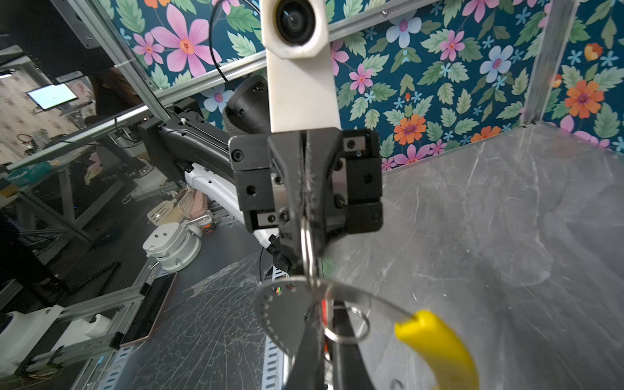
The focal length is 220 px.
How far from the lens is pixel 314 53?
13.0cm

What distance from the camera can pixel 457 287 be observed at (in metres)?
0.40

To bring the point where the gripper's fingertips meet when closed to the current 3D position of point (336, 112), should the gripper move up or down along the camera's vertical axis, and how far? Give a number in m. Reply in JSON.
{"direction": "up", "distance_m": 0.100}

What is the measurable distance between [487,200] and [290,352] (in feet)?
1.94

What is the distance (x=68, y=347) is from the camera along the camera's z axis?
0.55 m

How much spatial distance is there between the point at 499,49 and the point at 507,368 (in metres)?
0.69

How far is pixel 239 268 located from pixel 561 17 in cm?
101.4

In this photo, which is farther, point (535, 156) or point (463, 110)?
point (463, 110)

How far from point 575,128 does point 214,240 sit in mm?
1080

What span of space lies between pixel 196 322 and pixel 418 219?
56.6cm

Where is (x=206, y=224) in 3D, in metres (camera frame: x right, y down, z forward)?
(-0.405, 0.114, 0.736)

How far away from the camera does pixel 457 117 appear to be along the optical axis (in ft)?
2.29

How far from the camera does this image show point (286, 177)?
97 millimetres

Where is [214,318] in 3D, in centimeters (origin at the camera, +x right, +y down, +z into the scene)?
(-25.4, 27.7, 49.4)

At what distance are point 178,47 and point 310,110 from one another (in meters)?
0.56

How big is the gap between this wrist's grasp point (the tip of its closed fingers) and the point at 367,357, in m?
0.35

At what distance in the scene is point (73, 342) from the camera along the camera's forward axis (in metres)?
0.55

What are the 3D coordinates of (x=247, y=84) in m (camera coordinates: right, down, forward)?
(-0.076, -0.093, 0.211)

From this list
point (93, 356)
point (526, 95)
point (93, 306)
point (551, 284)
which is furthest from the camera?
point (526, 95)

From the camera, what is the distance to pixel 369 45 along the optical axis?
0.56 m

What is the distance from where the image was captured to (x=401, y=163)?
2.527 ft

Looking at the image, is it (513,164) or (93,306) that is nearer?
(513,164)

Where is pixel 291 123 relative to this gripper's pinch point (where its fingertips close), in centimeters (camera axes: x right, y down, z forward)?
(-2.4, -9.3, 5.8)

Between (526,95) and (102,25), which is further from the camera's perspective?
(526,95)

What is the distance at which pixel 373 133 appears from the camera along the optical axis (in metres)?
0.16

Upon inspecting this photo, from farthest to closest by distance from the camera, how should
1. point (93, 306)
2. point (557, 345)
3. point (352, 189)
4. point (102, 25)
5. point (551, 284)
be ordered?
point (93, 306)
point (102, 25)
point (551, 284)
point (557, 345)
point (352, 189)

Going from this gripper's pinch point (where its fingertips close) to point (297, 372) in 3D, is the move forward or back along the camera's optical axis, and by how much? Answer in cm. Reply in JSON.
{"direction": "back", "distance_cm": 3.5}
